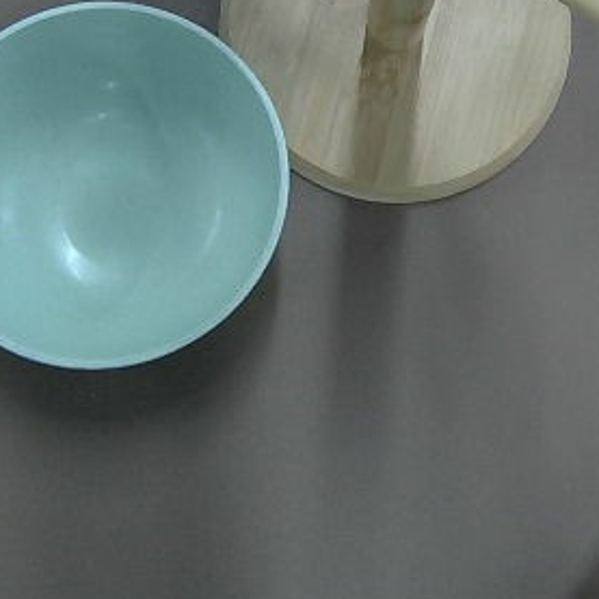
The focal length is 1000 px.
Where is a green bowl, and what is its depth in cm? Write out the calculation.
Pixel: (98, 189)
Opposite edges: (99, 3), (99, 366)
Size in pixels = 366 − 3 = 363 px
Actual size ≈ 13.3 cm
Depth = focal length × actual size ÷ size in pixels = 1000 × 13.3 ÷ 363 = 36.6 cm
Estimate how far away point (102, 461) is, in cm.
39.6
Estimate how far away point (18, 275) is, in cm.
38.1
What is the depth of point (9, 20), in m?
0.426
